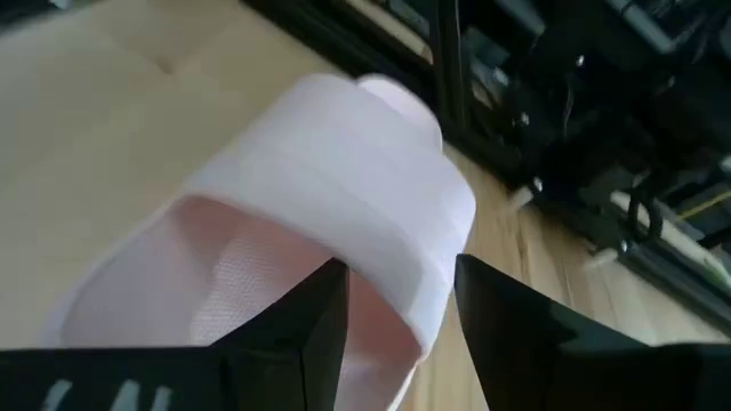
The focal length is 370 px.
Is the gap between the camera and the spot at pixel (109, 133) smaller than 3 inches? no
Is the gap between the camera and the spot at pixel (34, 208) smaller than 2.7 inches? no
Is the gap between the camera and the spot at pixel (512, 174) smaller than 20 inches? yes
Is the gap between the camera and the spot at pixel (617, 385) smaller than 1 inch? no
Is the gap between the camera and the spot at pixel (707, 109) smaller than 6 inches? no
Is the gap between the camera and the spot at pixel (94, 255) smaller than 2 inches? no
